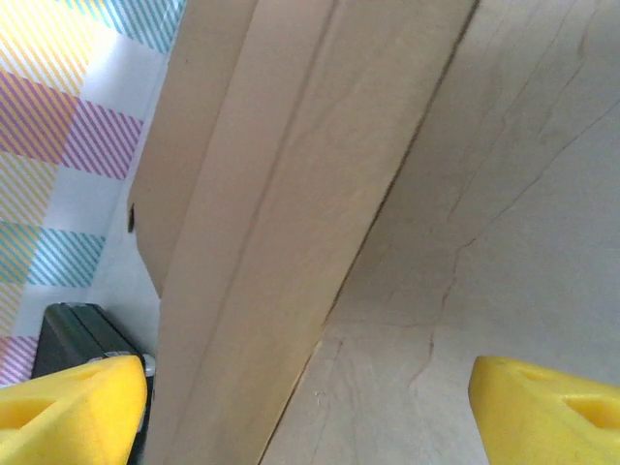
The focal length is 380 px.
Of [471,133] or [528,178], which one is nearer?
[528,178]

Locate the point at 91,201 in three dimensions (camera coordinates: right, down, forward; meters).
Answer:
(-0.287, -0.044, 0.509)

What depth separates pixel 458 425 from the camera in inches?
6.32

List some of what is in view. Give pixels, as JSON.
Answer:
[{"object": "paper box", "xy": [272, 194]}]

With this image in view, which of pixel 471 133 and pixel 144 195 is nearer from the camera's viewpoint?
pixel 471 133

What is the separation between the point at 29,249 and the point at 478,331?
547 mm

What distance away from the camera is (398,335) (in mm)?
188

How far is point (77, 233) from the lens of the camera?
0.52 m

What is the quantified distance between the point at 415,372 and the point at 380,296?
1.58 inches

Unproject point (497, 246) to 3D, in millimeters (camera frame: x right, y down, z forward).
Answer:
(82, 5, 160)

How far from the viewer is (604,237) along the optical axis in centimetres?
13.5

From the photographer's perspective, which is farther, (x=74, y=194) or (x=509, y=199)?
(x=74, y=194)

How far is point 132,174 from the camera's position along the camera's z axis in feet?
1.65

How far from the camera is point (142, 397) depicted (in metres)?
0.09

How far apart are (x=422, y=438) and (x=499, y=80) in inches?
6.51

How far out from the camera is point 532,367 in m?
0.08

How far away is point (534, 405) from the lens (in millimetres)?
69
